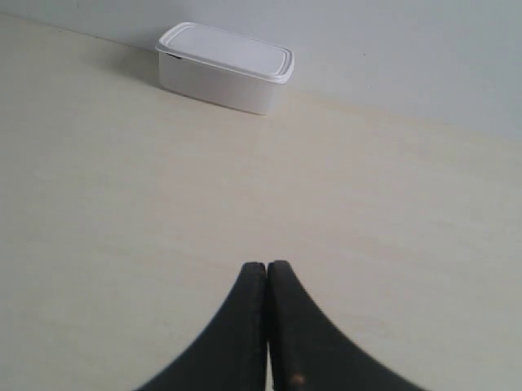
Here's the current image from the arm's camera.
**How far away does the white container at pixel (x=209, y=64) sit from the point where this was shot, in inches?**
21.0in

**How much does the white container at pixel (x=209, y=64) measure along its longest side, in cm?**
17.5cm

